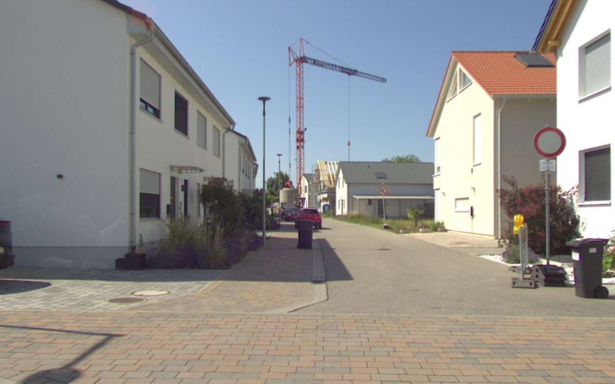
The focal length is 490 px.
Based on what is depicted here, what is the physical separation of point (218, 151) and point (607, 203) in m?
17.2

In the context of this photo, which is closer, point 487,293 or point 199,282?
point 487,293

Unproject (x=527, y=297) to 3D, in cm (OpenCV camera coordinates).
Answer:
(356, 167, 809)

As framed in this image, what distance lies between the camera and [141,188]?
13183mm

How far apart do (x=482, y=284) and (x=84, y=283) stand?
7745mm

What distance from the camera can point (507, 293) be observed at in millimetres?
8583

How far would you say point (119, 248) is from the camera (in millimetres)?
11713

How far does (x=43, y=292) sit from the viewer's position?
8.38 meters

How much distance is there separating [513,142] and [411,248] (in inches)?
255

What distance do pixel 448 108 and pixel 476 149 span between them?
475 cm

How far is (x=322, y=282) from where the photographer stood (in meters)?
10.4

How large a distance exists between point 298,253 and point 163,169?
17.5 feet

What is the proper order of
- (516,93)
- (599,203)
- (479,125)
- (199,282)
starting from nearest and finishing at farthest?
(199,282), (599,203), (516,93), (479,125)

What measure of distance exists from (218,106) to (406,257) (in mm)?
10454

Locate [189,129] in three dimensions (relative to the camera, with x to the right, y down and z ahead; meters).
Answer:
(-4.41, -2.25, 18.28)

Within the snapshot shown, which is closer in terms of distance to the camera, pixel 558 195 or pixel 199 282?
pixel 199 282

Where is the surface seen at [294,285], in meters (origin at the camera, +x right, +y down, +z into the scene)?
(-0.27, 1.83, 9.92)

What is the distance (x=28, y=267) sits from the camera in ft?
38.3

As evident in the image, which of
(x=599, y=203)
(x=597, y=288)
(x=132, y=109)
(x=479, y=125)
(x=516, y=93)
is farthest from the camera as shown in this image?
(x=479, y=125)

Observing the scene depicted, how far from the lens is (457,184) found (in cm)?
2546

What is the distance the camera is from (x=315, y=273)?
11964mm

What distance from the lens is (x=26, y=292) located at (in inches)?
327

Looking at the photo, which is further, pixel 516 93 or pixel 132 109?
pixel 516 93
